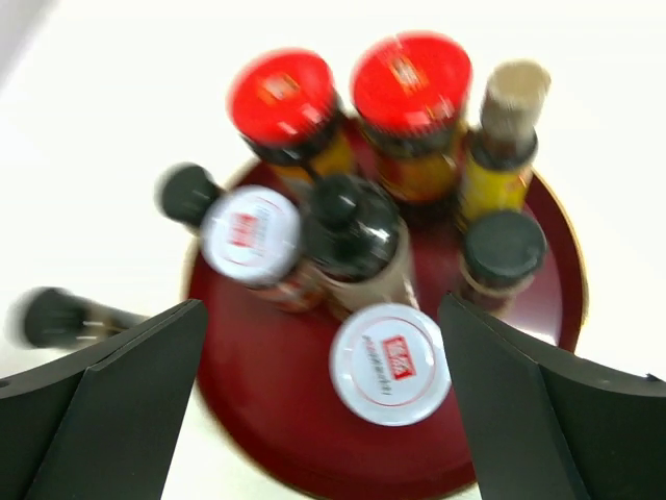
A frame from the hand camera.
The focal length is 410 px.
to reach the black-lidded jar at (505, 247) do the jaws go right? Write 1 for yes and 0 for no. 1
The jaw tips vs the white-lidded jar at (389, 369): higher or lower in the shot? higher
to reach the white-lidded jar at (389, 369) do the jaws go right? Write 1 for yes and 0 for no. 1
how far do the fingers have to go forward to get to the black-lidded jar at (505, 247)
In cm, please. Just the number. 5.4
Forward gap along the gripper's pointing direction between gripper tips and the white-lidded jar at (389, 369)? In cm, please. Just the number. 0.8
